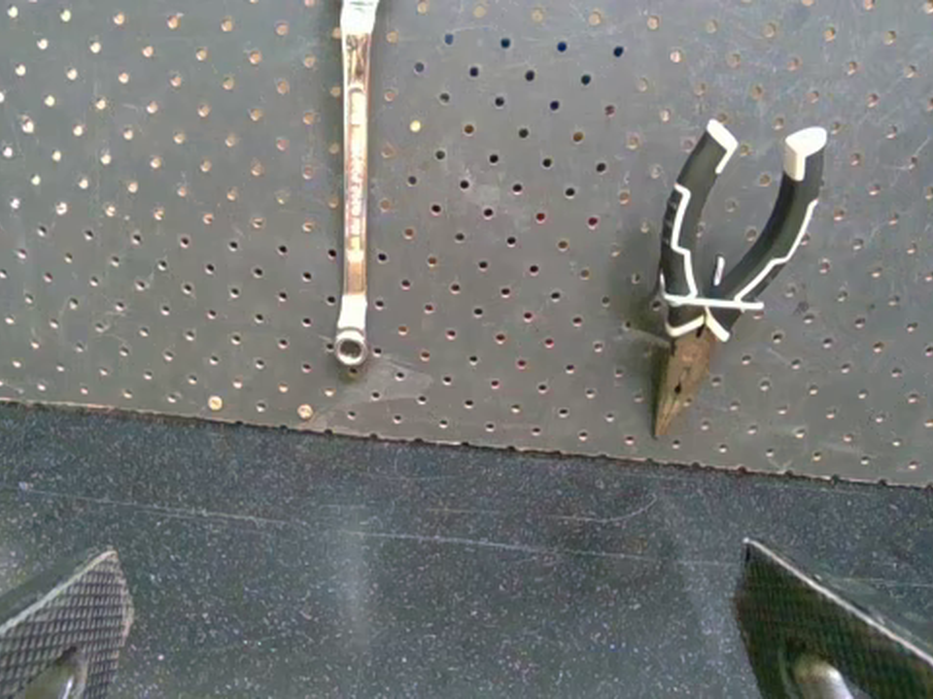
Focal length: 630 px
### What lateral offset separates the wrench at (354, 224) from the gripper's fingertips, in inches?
1.8 in left

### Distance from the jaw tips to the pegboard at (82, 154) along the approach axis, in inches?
approx. 9.7 in

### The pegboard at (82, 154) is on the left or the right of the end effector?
left

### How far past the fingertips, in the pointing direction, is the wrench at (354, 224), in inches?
approx. 9.3 in

